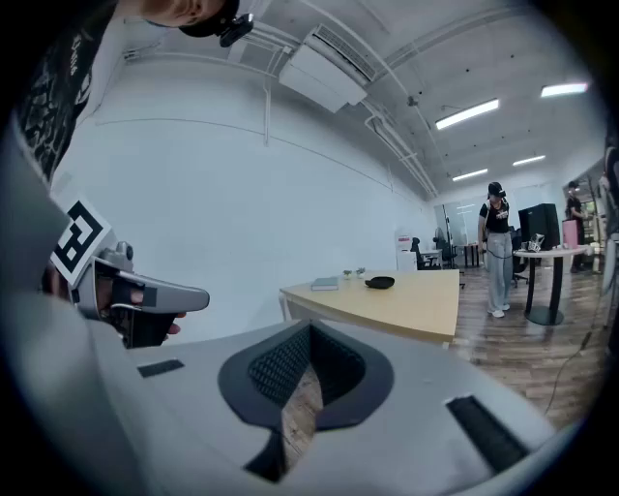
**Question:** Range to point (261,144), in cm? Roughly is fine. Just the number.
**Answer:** 117

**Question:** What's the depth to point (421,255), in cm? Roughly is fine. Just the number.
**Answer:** 308

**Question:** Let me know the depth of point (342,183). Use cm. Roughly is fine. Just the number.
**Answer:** 178

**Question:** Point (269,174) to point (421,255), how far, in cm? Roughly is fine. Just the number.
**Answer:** 375

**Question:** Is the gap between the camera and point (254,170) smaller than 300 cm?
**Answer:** Yes

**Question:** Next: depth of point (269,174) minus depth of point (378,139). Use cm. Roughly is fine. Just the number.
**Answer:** -163

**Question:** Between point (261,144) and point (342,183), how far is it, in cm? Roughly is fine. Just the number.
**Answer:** 108

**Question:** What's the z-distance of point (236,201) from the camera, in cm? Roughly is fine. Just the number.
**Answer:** 101

